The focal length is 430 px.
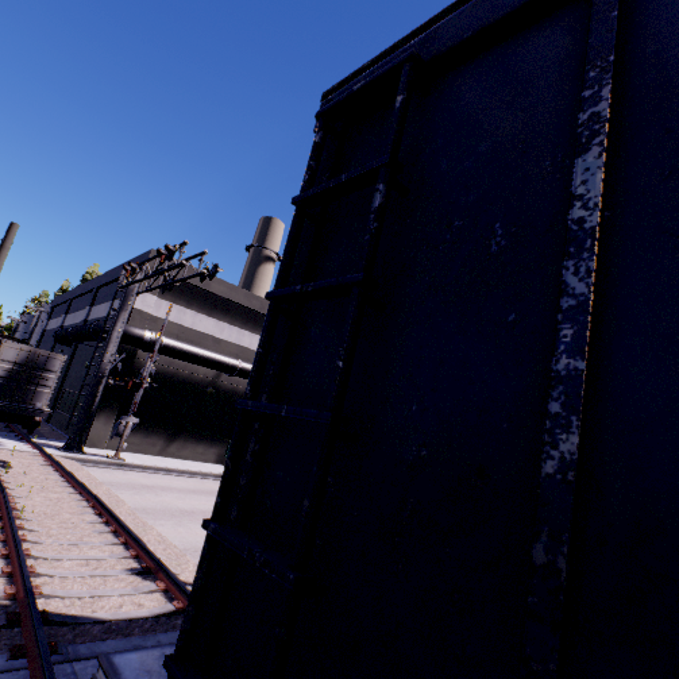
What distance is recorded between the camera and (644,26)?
49.6 inches

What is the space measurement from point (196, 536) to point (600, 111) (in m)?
12.8

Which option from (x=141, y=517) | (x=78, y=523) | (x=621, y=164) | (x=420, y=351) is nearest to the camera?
(x=621, y=164)

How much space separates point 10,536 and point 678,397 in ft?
35.0

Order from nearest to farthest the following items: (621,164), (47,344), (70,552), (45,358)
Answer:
1. (621,164)
2. (70,552)
3. (45,358)
4. (47,344)

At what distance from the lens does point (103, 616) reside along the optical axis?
20.2 ft

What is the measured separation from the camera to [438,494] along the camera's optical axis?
1281 millimetres

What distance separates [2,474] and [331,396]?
15.9m

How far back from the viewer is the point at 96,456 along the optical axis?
781 inches

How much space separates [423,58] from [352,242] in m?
0.88

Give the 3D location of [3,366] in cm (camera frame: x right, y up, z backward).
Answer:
(-1504, -122, -2007)

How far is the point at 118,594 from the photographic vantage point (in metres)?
6.93

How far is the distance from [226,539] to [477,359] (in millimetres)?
1152

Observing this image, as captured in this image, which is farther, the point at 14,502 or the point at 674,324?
the point at 14,502

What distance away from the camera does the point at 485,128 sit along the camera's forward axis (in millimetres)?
1613

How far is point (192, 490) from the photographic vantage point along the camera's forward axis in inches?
712

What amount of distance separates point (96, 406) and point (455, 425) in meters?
25.1

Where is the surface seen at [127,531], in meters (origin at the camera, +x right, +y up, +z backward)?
(-4.64, -4.22, -9.70)

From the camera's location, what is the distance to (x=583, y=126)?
1.25 meters

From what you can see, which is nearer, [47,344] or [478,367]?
[478,367]

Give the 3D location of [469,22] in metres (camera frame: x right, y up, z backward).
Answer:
(0.54, 1.32, -1.78)

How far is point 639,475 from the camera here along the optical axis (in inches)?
36.7

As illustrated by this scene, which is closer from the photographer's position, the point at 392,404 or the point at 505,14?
the point at 392,404
